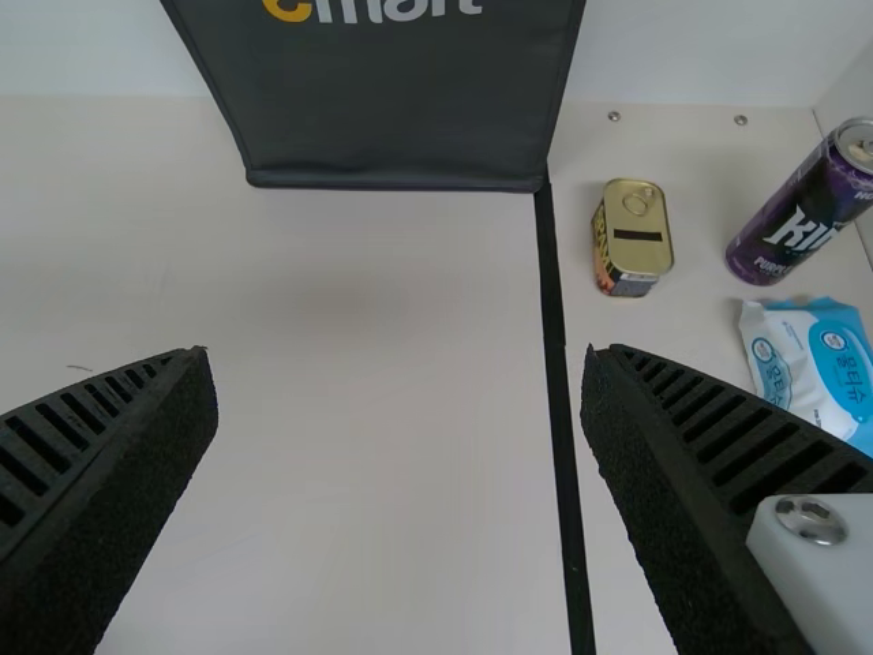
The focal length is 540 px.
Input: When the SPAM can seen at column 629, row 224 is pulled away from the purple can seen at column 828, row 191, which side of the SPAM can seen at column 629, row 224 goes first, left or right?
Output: Left
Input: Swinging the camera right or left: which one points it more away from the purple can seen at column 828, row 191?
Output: Left
